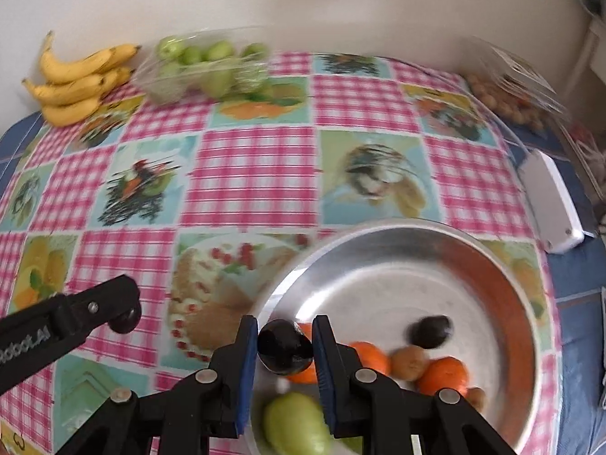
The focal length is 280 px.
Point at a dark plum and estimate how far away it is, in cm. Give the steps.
Pixel: (282, 347)
Endpoints: (263, 365), (303, 332)
Span in the image = sqrt((303 - 263)^2 + (365 - 332)^2) = 52 px
Physical span: about 2.4 cm
Depth = focal length * physical span / span in the image = 280 * 2.4 / 52 = 12.9 cm
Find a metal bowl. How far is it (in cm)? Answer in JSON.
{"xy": [505, 285], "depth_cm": 16.8}
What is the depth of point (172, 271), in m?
0.224
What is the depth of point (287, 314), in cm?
18.9
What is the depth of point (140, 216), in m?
0.250
